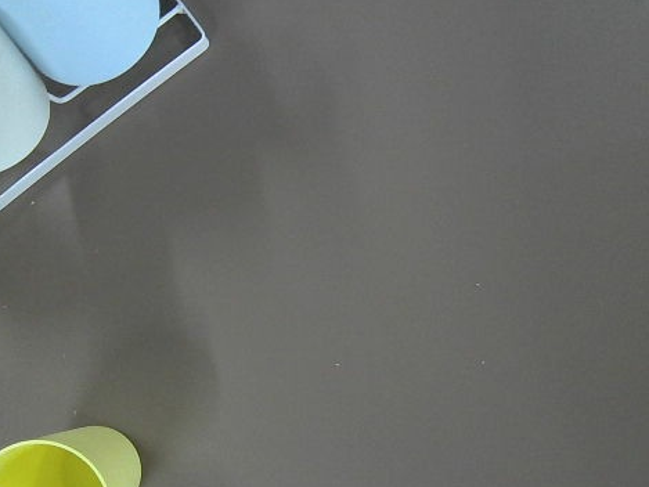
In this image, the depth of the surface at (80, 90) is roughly 0.41 m.
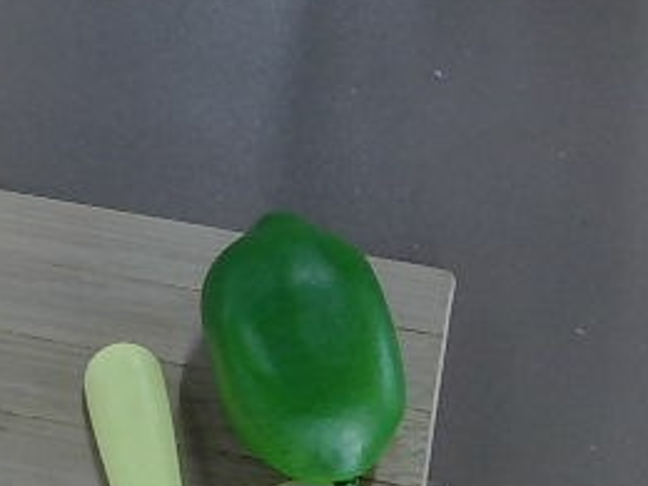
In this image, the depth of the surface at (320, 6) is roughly 0.38 m.
